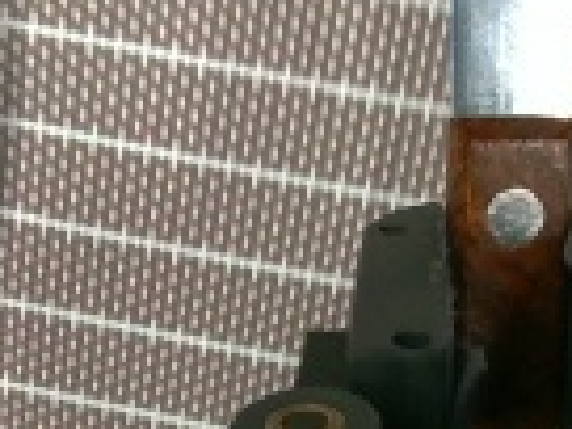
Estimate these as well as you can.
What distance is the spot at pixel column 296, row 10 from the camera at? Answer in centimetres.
12.1 centimetres
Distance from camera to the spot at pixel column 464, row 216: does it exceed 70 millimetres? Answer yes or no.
Yes
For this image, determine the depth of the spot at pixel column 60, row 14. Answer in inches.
5.0 inches
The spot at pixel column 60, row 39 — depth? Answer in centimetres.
12.8 centimetres
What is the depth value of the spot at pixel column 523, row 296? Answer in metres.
0.093 metres
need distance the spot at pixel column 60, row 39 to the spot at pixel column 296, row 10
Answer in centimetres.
3.1 centimetres
